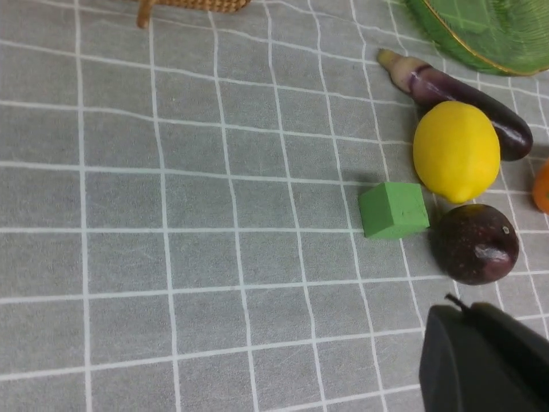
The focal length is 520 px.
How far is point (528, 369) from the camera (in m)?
0.088
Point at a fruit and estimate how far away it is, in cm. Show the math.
Location: (456, 149)
Edges: (433, 108), (477, 195)
Apparent size = √((477 - 433)² + (195 - 108)²) = 97 px
True size ≈ 7.9 cm
Depth = focal length · true size / apparent size = 520 · 7.9 / 97 = 42.4 cm
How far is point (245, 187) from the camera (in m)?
0.366
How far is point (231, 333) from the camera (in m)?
0.326
